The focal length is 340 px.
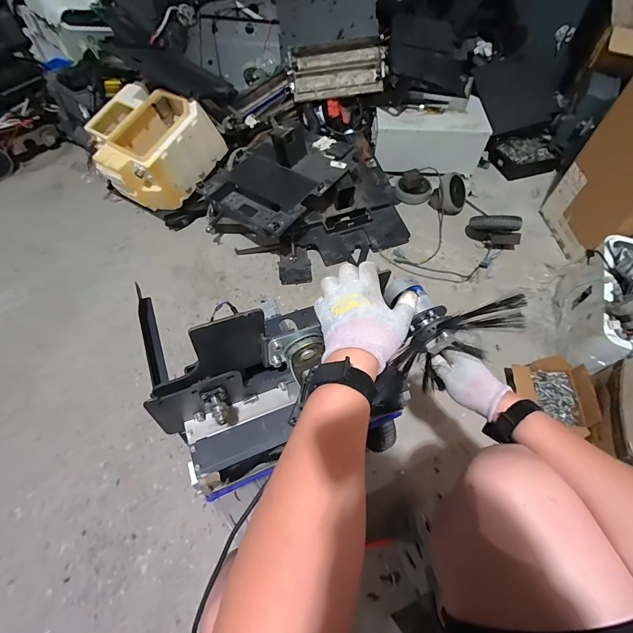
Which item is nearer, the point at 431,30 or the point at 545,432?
the point at 545,432

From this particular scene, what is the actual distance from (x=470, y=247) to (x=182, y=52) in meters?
1.443

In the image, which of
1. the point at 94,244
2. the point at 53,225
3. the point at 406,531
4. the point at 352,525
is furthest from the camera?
the point at 53,225

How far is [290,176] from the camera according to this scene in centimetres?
114.0

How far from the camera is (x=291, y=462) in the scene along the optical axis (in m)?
0.275

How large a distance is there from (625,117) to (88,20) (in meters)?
2.267

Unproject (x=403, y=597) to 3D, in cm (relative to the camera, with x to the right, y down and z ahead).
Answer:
(18.2, 58.8, 70.0)

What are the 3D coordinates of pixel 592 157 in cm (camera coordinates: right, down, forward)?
(85.0, -49.0, 103.0)

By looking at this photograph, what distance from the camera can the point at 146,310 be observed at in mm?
578

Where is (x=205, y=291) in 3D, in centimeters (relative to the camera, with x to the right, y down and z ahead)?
(-37.6, -8.5, 113.5)

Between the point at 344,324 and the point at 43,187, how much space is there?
5.759 ft

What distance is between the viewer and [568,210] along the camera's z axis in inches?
45.56

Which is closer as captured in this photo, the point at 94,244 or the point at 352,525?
the point at 352,525

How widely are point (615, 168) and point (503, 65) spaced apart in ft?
2.892

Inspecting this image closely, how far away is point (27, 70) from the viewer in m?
1.352

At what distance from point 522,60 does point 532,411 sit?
5.654 feet

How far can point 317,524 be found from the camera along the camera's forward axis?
24.8cm

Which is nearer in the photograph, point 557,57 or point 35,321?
point 35,321

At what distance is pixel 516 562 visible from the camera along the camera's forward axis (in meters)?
0.323

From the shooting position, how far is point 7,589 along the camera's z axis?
74.5 cm

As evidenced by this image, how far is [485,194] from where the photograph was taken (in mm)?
1366

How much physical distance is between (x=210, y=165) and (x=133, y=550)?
1277 millimetres

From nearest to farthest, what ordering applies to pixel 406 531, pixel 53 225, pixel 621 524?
pixel 621 524, pixel 406 531, pixel 53 225
